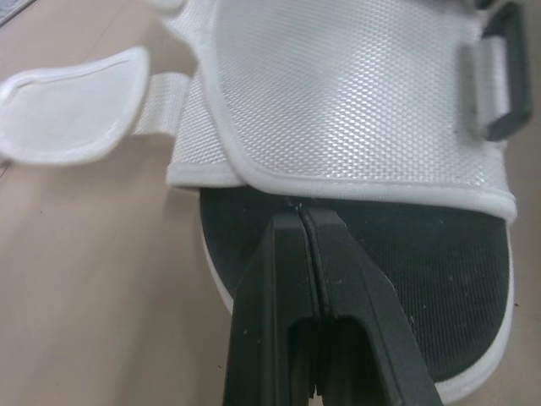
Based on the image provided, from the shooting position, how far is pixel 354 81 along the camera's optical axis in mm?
107

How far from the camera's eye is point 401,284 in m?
0.090

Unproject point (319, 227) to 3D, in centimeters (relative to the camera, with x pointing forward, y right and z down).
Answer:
(8.3, 1.2, 0.6)

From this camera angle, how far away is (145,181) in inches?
6.36

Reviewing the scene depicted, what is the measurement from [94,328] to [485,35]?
0.522ft

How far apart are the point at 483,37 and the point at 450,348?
87 millimetres

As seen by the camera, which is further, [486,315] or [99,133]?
[99,133]

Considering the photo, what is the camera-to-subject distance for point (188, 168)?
116 millimetres

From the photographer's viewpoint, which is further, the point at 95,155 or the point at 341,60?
the point at 95,155

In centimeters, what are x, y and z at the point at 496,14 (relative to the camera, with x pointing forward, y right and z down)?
(9.2, 6.3, -5.2)

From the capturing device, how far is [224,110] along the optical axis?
0.117 meters

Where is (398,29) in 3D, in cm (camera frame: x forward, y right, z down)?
(10.5, 4.1, -5.5)

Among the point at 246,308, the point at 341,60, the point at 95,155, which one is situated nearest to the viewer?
the point at 246,308

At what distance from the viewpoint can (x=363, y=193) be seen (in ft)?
0.308

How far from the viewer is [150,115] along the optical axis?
0.456ft

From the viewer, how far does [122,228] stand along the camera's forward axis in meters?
0.146

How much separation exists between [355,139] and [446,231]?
37 mm

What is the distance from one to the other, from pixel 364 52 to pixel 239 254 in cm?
7.8

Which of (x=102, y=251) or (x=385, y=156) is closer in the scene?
(x=385, y=156)

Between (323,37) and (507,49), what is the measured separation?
0.180ft

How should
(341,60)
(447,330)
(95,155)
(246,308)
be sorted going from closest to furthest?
1. (246,308)
2. (447,330)
3. (341,60)
4. (95,155)

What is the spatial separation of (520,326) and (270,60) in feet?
0.365

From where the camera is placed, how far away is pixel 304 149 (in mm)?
101
